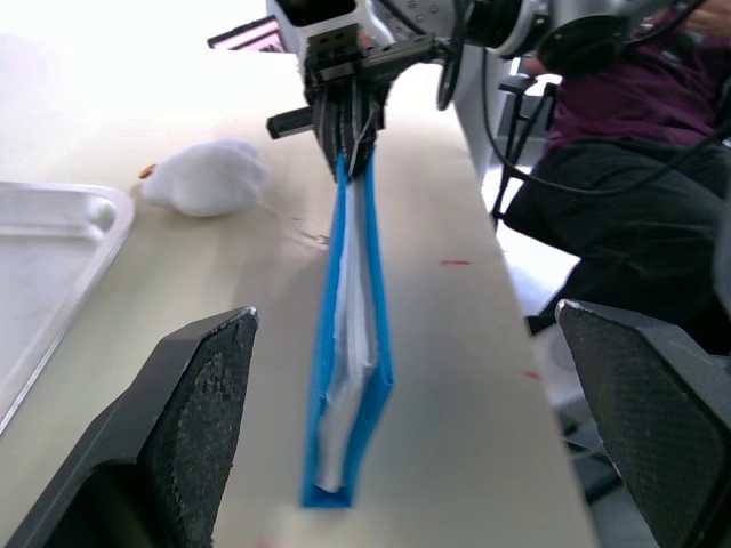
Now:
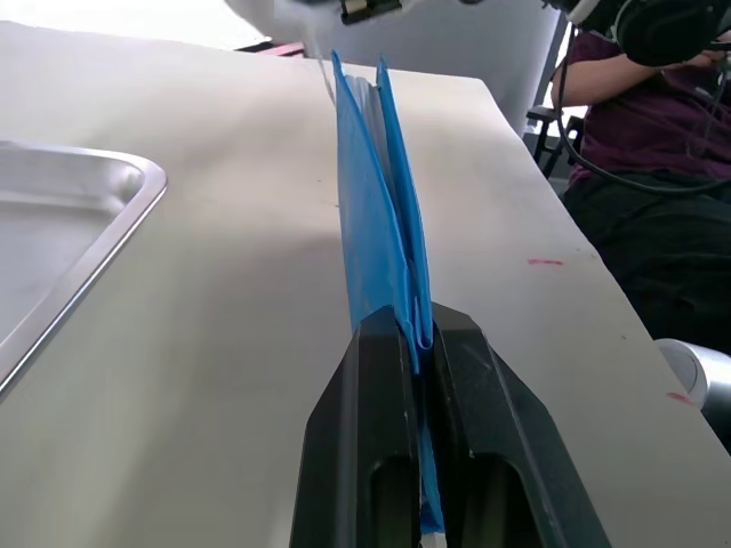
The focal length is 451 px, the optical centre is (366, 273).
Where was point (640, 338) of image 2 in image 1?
[515, 333]
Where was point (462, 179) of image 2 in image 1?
[399, 184]
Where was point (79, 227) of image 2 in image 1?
[67, 254]
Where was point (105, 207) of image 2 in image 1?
[88, 235]
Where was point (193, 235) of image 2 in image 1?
[162, 255]
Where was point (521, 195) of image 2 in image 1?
[449, 198]
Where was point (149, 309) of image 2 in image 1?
[126, 325]
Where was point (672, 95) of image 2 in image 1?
[638, 62]
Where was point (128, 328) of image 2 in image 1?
[111, 341]
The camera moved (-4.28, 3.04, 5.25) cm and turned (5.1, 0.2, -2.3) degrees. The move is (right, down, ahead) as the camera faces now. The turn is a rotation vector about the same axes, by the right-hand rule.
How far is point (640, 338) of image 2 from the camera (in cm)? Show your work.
In image 1: (515, 333)
Lens distortion: small
With the camera's turn undone = (515, 333) rotated by (-5.1, -0.2, 2.3) degrees = (512, 380)
Parallax in x = 512 − 640 = -128 px
Pixels from centre = 512 − 366 = 146 px
Depth = (focal length × move right − pixels from centre × move ahead) / parallax = (451 × (-4.28) − 146 × 5.25) / (-128) = (-1930.28 − 766.5) / (-128) = -2696.78 / (-128) = 21.1 cm
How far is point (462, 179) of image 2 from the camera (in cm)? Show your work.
In image 1: (399, 184)
Lens distortion: small
With the camera's turn undone = (399, 184) rotated by (-5.1, -0.2, 2.3) degrees = (400, 226)
Parallax in x = 400 − 462 = -62 px
Pixels from centre = 400 − 366 = 34 px
Depth = (focal length × move right − pixels from centre × move ahead) / parallax = (451 × (-4.28) − 34 × 5.25) / (-62) = (-1930.28 − 178.5) / (-62) = -2108.78 / (-62) = 34.0 cm
